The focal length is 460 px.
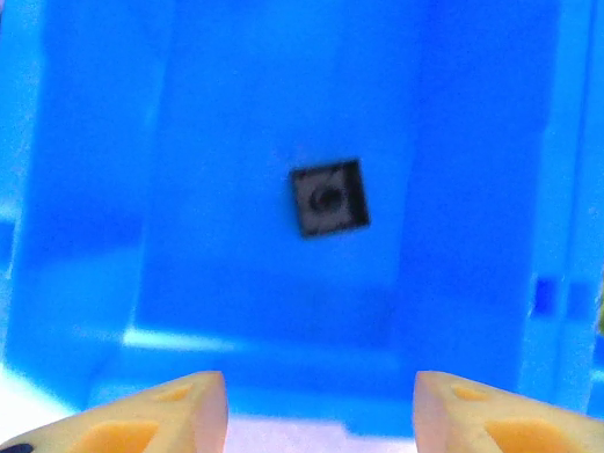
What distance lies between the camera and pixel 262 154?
222 millimetres

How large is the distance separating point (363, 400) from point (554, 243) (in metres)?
0.09

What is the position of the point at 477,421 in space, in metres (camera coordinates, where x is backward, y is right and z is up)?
(-0.068, 0.026, -0.029)

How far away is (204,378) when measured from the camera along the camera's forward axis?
0.09 metres

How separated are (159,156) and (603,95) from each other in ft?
0.59

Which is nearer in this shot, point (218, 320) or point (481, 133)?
point (481, 133)

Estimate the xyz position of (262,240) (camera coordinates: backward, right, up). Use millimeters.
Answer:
(-222, -19, -7)

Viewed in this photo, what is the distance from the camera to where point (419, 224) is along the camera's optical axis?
0.21 m

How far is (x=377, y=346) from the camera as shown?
0.743 feet

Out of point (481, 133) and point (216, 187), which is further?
point (216, 187)

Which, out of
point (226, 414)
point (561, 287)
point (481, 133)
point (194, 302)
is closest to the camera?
point (226, 414)

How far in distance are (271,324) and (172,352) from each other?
0.05m

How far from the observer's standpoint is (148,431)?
0.229 ft

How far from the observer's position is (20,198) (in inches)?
4.36

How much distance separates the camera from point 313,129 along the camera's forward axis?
0.736ft

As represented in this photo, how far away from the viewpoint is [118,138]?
0.561ft

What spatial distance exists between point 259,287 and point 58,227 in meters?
0.11

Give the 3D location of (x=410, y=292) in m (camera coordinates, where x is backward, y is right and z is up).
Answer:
(-0.210, 0.051, -0.031)

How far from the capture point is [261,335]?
0.22 m

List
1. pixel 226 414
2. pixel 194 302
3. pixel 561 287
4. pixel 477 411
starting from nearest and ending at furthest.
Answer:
1. pixel 477 411
2. pixel 226 414
3. pixel 561 287
4. pixel 194 302

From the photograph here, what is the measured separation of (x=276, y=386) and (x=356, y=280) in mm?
70

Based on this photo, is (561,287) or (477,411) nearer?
(477,411)

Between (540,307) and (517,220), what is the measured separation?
1.00 inches
